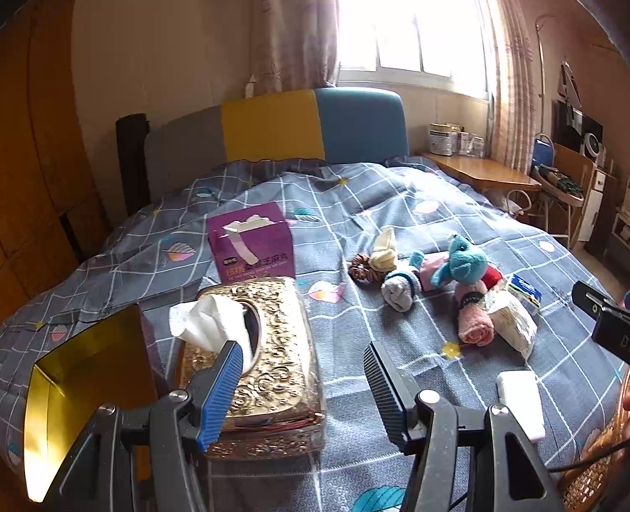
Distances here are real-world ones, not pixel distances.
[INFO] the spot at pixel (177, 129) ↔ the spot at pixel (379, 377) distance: 116 cm
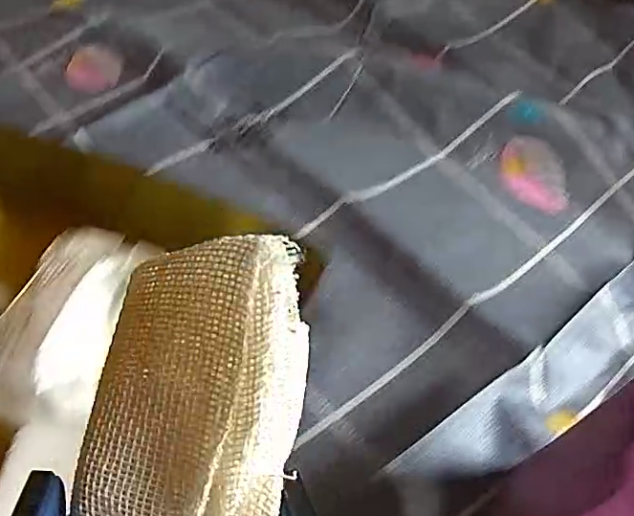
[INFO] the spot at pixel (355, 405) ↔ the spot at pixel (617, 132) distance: 32 cm
